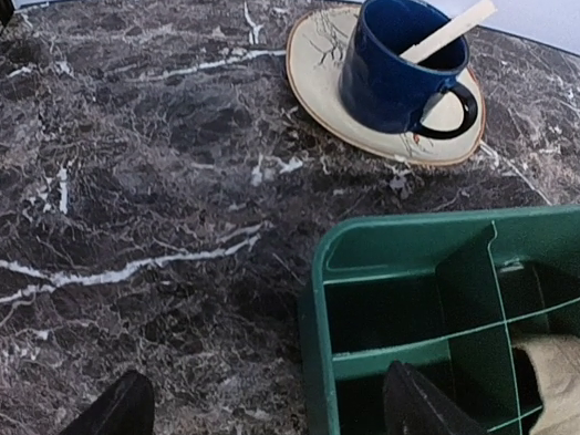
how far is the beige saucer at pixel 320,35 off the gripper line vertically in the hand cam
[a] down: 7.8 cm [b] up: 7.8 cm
[b]
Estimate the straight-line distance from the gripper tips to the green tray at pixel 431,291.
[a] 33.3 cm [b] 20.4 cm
[b]
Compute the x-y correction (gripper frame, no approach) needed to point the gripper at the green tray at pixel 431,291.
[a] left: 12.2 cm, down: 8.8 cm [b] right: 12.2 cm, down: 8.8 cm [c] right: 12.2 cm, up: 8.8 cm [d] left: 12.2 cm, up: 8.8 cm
[b]
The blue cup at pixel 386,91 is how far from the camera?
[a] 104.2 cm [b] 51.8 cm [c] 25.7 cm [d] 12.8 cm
[c]
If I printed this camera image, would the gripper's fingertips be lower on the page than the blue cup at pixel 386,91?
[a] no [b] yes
[b]
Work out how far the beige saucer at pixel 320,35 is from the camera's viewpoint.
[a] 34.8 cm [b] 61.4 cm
[a]
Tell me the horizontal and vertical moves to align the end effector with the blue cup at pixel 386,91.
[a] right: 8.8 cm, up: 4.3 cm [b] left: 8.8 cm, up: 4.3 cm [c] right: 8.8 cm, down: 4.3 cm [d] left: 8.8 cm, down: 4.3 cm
[a]
